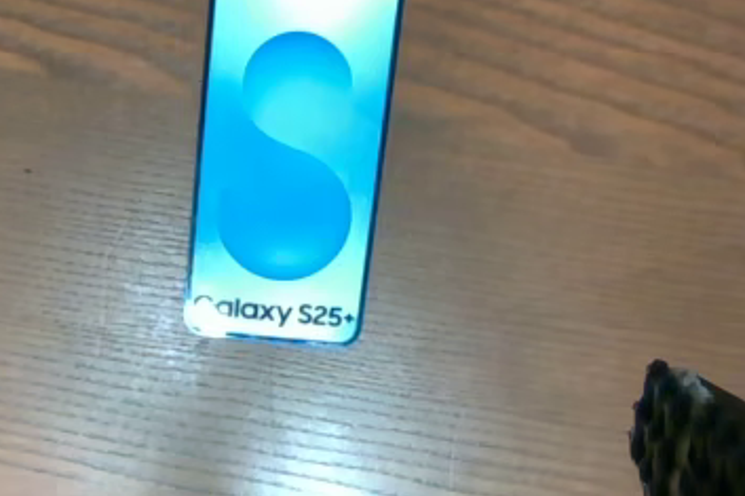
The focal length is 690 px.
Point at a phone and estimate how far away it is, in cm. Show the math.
Position in the image: (307, 7)
Endpoints: (199, 139), (382, 156)
Apparent size = sqrt((382 - 199)**2 + (156 - 139)**2) = 184 px
Actual size ~ 7.4 cm
Distance = focal length * actual size / apparent size = 690 * 7.4 / 184 = 27.8 cm
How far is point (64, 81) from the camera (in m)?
0.276
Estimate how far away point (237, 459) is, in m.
0.311
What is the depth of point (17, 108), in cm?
27.7
